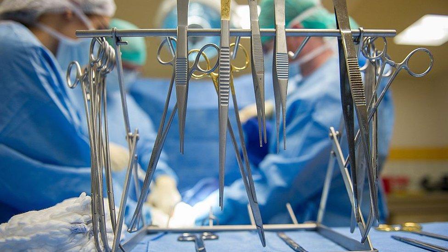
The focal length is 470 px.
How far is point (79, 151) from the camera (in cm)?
72.4
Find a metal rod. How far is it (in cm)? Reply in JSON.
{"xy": [232, 33], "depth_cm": 51.2}
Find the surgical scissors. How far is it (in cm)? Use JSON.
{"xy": [241, 167], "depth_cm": 52.5}
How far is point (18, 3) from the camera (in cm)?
74.8
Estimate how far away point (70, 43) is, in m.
0.773
